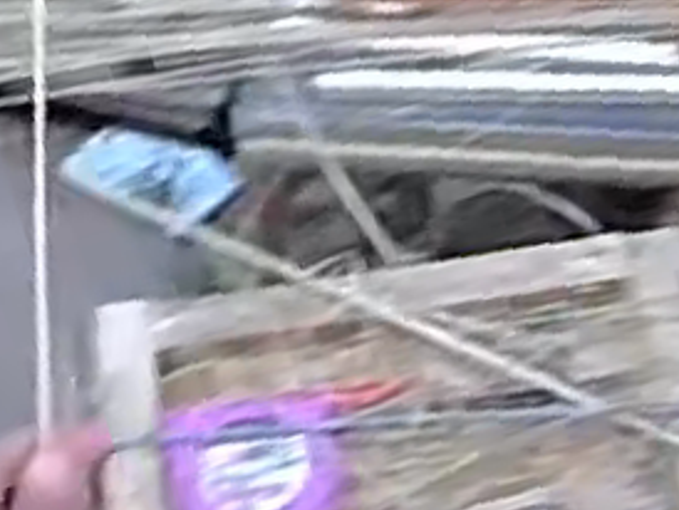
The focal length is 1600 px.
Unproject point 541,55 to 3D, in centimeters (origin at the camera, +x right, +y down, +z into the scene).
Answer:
(10.0, -9.8, 79.0)

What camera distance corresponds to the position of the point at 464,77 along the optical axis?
787mm

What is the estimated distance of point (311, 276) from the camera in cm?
73.4

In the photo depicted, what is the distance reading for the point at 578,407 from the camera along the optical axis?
717 millimetres

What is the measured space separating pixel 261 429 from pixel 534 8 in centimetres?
25.2

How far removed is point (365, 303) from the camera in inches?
29.04

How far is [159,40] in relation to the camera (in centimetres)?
78.7

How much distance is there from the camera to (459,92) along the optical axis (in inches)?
30.85

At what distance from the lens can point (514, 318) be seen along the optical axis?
730 millimetres

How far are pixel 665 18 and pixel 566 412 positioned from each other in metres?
0.215

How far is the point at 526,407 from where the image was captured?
72.7 cm

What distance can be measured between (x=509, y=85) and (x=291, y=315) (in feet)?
0.517

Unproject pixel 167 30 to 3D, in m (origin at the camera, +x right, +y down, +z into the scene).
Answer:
(-0.083, -0.108, 0.789)

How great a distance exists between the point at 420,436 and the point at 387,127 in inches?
5.98

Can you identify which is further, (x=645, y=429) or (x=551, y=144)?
(x=551, y=144)

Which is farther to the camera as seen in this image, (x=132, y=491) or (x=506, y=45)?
(x=506, y=45)

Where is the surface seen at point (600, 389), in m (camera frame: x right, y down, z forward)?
(0.120, 0.062, 0.728)

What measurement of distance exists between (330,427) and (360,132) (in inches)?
5.60

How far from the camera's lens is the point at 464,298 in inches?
29.57

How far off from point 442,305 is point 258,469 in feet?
0.382
